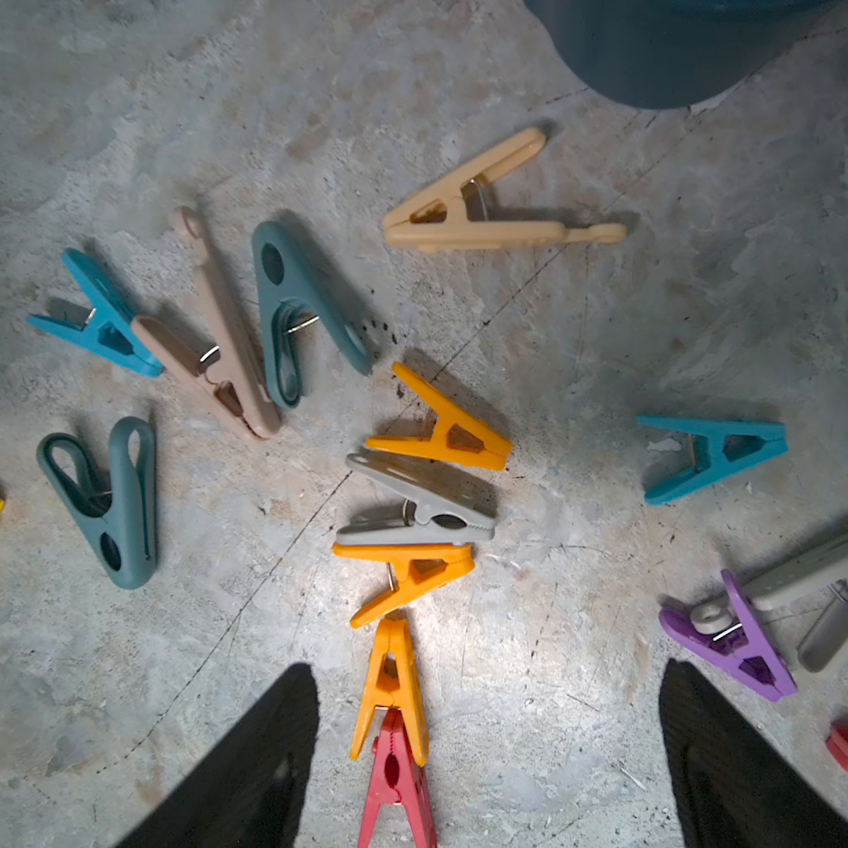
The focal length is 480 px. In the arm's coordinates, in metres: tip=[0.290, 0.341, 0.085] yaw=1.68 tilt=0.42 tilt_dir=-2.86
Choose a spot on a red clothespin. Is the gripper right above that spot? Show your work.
Red clothespin: pixel (396, 778)
Spot straight below the gripper: (493, 558)
Error right in the picture ≈ -0.036 m
Error up in the picture ≈ -0.077 m
Picture right, in the arm's axes = (cos(yaw), sin(yaw)) = (cos(1.68), sin(1.68)) = (-0.109, 0.994)
Picture up, in the arm's axes = (-sin(yaw), cos(yaw)) = (-0.994, -0.109)
Move = error right × picture right + error up × picture up = -0.036 × (-0.109, 0.994) + (-0.077) × (-0.994, -0.109) = (0.080, -0.027) m
Target = tip + move = (0.290, 0.341) + (0.080, -0.027) = (0.370, 0.314) m
Length of the move = √(0.080² + (-0.027)²) = 0.084 m
Lined up (within 0.02 m)? 0.084 ≥ 0.02, so no
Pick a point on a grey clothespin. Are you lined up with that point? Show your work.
Grey clothespin: pixel (846, 580)
Spot straight below the gripper: (493, 558)
Error right in the picture ≈ 0.122 m
Error up in the picture ≈ -0.004 m
Picture right, in the arm's axes = (cos(yaw), sin(yaw)) = (cos(1.68), sin(1.68)) = (-0.109, 0.994)
Picture up, in the arm's axes = (-sin(yaw), cos(yaw)) = (-0.994, -0.109)
Move = error right × picture right + error up × picture up = 0.122 × (-0.109, 0.994) + (-0.004) × (-0.994, -0.109) = (-0.009, 0.122) m
Target = tip + move = (0.290, 0.341) + (-0.009, 0.122) = (0.281, 0.463) m
Length of the move = √((-0.009)² + 0.122²) = 0.122 m
Lined up (within 0.02 m)? 0.122 ≥ 0.02, so no
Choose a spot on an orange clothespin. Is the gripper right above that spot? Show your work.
Orange clothespin: pixel (391, 682)
Spot straight below the gripper: (493, 558)
Error right in the picture ≈ -0.038 m
Error up in the picture ≈ -0.044 m
Picture right, in the arm's axes = (cos(yaw), sin(yaw)) = (cos(1.68), sin(1.68)) = (-0.109, 0.994)
Picture up, in the arm's axes = (-sin(yaw), cos(yaw)) = (-0.994, -0.109)
Move = error right × picture right + error up × picture up = -0.038 × (-0.109, 0.994) + (-0.044) × (-0.994, -0.109) = (0.048, -0.033) m
Target = tip + move = (0.290, 0.341) + (0.048, -0.033) = (0.338, 0.308) m
Length of the move = √(0.048² + (-0.033)²) = 0.058 m
Lined up (within 0.02 m)? 0.058 ≥ 0.02, so no
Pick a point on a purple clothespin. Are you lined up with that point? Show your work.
Purple clothespin: pixel (737, 645)
Spot straight below the gripper: (493, 558)
Error right in the picture ≈ 0.082 m
Error up in the picture ≈ -0.023 m
Picture right, in the arm's axes = (cos(yaw), sin(yaw)) = (cos(1.68), sin(1.68)) = (-0.109, 0.994)
Picture up, in the arm's axes = (-sin(yaw), cos(yaw)) = (-0.994, -0.109)
Move = error right × picture right + error up × picture up = 0.082 × (-0.109, 0.994) + (-0.023) × (-0.994, -0.109) = (0.014, 0.084) m
Target = tip + move = (0.290, 0.341) + (0.014, 0.084) = (0.304, 0.425) m
Length of the move = √(0.014² + 0.084²) = 0.085 m
Lined up (within 0.02 m)? 0.085 ≥ 0.02, so no
